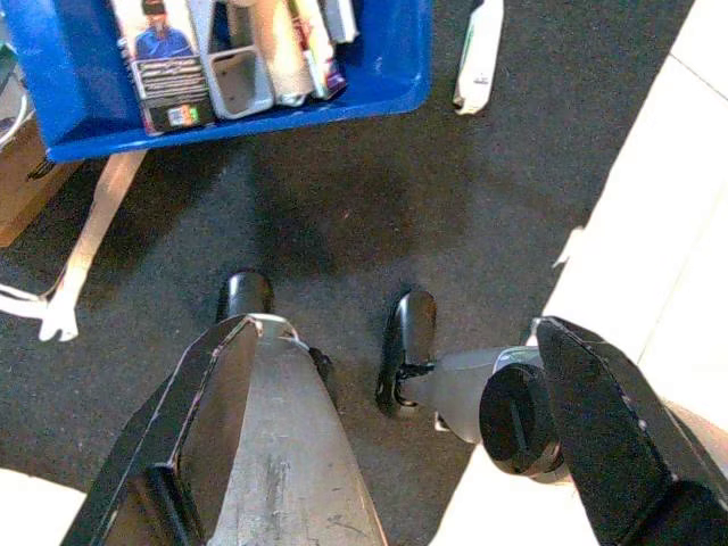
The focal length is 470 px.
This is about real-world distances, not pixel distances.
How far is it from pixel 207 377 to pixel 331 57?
0.401 m

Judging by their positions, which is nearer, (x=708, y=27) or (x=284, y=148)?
(x=284, y=148)

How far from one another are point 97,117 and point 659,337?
0.925 meters

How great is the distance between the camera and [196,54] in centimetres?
37.3

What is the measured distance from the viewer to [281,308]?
0.665 meters

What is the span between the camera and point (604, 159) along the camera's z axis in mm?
774

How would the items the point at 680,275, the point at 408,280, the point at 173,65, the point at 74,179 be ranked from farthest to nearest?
1. the point at 680,275
2. the point at 408,280
3. the point at 74,179
4. the point at 173,65

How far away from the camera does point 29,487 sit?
60.5 cm

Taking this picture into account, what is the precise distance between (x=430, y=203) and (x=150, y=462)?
0.662 meters

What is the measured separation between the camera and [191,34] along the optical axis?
371 millimetres

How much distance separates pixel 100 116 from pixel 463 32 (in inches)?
21.11

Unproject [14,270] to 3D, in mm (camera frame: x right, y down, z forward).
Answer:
(-445, -5, 573)

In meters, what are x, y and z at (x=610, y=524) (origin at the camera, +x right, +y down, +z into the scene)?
(0.040, 0.042, 0.077)

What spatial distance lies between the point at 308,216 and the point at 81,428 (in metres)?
0.418

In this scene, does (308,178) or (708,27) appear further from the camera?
(708,27)

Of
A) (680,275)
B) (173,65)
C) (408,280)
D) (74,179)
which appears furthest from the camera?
(680,275)

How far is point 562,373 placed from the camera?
99mm

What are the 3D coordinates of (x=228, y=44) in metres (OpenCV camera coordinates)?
(-0.122, -0.197, 0.394)

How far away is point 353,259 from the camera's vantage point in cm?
68.4

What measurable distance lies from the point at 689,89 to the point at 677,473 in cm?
97.3

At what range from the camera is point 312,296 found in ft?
2.209

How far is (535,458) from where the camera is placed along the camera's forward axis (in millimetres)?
302

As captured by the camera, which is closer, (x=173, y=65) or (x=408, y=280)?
(x=173, y=65)
